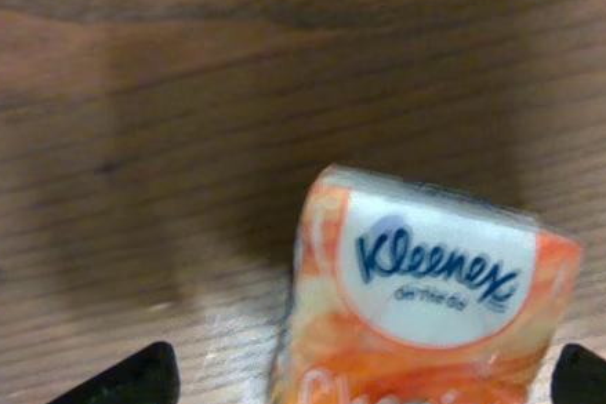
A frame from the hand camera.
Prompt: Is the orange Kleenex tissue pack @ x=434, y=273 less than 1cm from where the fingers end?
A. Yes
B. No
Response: B

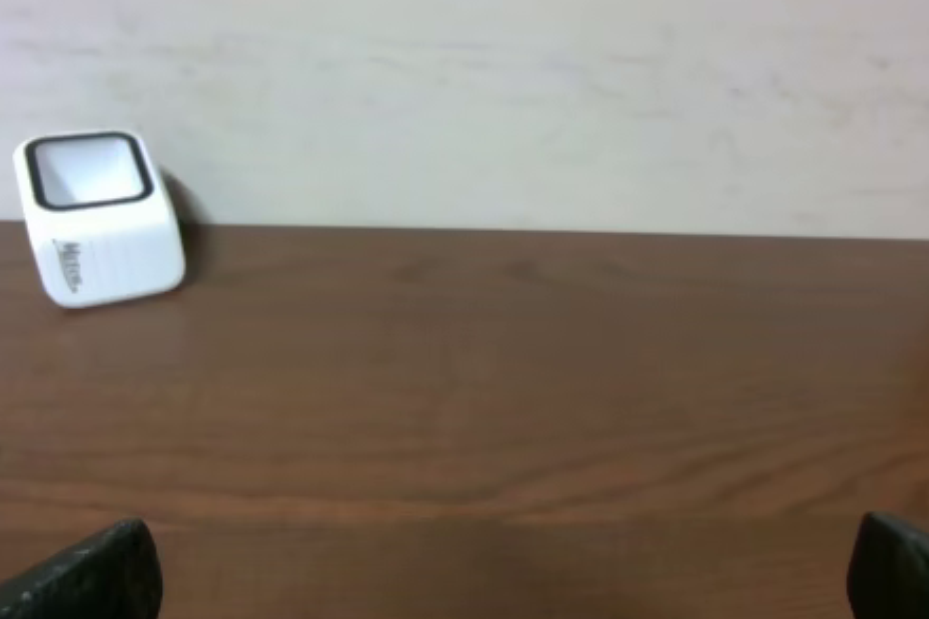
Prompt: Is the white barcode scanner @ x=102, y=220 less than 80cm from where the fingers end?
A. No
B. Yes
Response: B

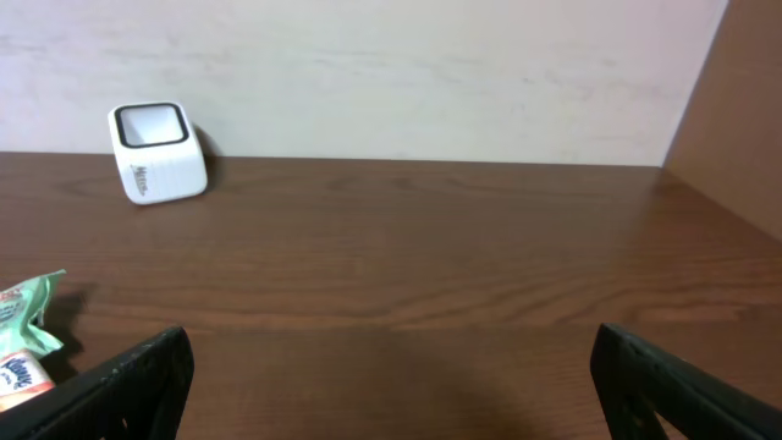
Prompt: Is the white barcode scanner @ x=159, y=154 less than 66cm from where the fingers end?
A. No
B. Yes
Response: B

